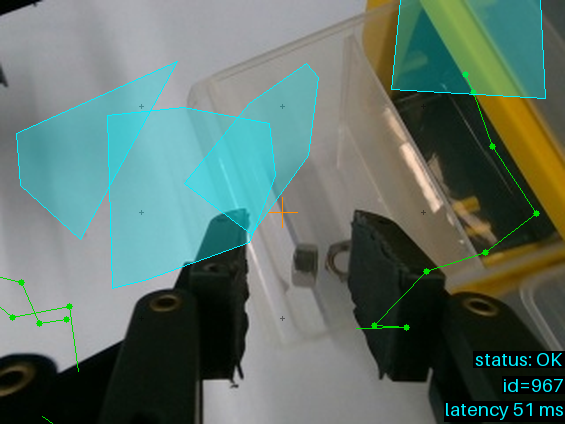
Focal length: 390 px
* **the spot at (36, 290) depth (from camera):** 250 mm
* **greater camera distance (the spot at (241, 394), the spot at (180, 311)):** The spot at (241, 394)
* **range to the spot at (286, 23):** 304 mm
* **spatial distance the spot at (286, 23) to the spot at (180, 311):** 290 mm
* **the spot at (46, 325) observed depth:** 242 mm
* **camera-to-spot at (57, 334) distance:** 240 mm
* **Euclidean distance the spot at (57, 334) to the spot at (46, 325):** 10 mm
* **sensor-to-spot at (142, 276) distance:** 248 mm
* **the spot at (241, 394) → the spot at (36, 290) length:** 155 mm
